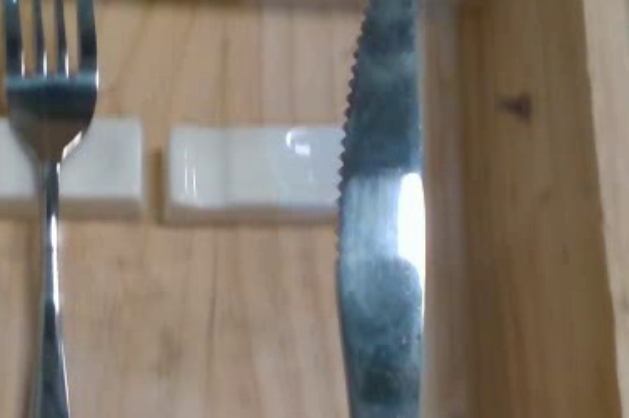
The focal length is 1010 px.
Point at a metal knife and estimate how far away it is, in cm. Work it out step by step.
Pixel: (382, 190)
Opposite edges: (339, 239), (424, 239)
Span in the image = 424 - 339 = 85 px
Real span ≈ 1.4 cm
Depth = focal length × real span / span in the image = 1010 × 1.4 / 85 = 16.6 cm
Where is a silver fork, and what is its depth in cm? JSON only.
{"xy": [52, 102], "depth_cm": 34.9}
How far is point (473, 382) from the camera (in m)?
0.35
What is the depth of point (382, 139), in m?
0.17
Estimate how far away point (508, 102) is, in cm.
35.1
